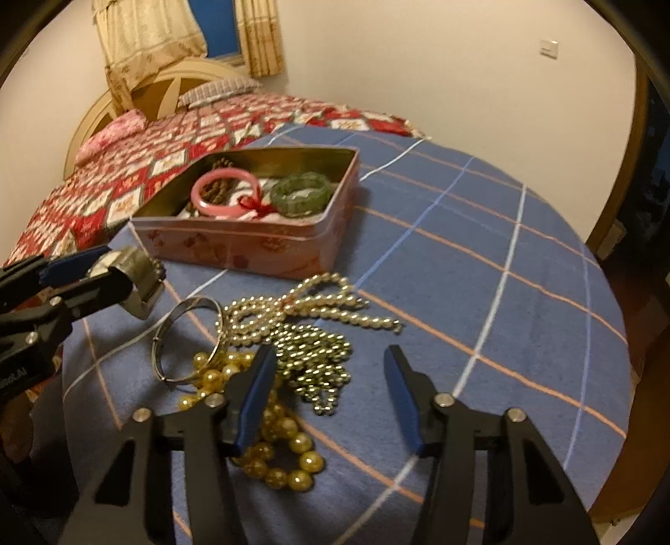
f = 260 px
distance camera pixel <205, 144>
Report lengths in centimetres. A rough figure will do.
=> 44 cm
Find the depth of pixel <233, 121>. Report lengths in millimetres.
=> 657 mm
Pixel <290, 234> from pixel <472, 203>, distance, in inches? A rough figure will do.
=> 8 in
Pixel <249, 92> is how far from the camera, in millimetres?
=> 1462 mm
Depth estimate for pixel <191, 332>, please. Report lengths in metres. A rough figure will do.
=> 0.16 m
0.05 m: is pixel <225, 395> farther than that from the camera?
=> yes
